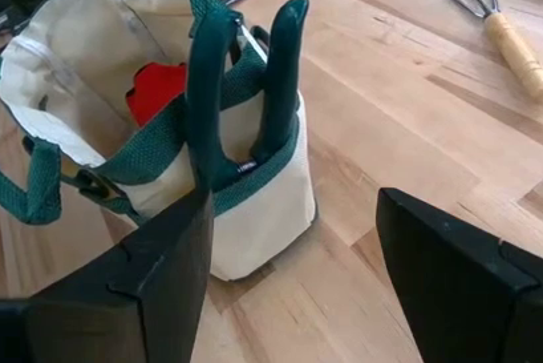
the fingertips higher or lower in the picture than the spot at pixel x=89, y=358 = Higher.
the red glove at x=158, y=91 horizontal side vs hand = Left.
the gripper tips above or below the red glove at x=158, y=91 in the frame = Below.
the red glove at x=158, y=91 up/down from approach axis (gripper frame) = Down by 3 cm.
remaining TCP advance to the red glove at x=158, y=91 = 20 cm.
